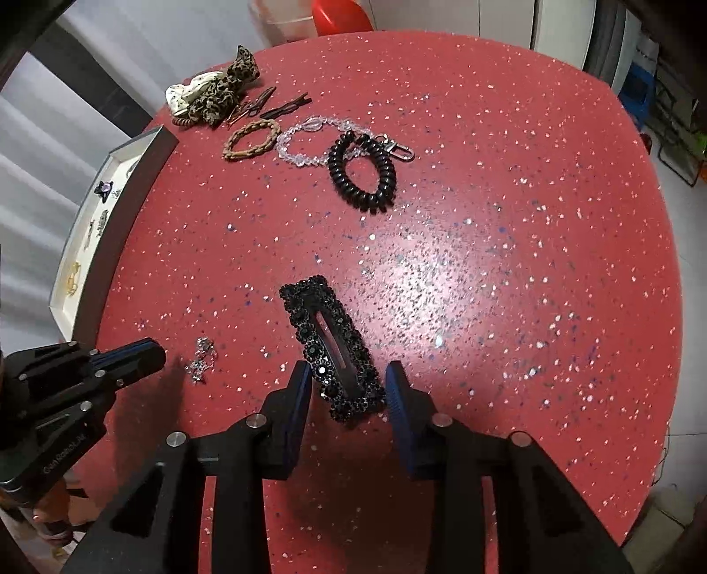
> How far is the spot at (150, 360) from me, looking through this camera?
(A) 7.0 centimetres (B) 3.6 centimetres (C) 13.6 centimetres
C
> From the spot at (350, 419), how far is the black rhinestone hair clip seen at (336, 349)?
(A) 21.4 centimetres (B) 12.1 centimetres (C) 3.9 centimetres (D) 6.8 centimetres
C
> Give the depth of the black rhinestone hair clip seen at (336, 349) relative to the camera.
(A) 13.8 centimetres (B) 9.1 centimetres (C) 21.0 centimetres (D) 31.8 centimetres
A
